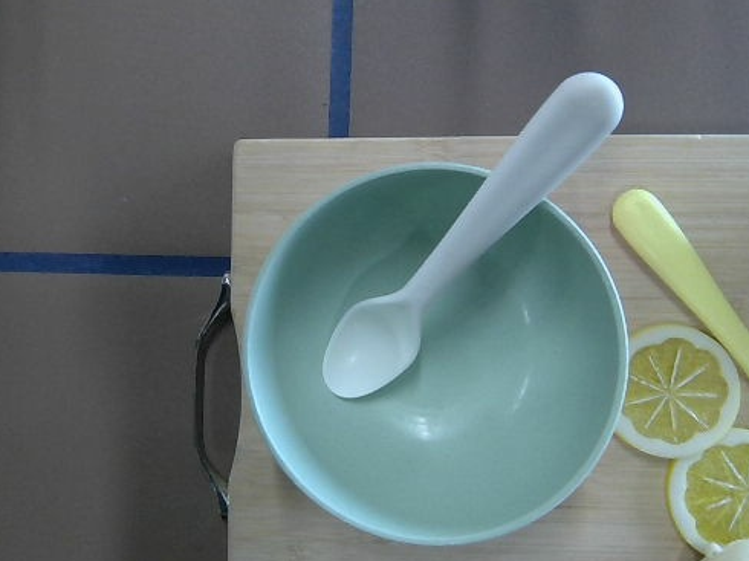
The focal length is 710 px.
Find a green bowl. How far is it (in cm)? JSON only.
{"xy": [479, 441], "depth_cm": 28.7}
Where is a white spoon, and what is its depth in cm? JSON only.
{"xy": [373, 346], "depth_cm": 29.0}
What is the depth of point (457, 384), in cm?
29.9
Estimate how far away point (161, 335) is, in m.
0.348
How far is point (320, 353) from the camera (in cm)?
29.7
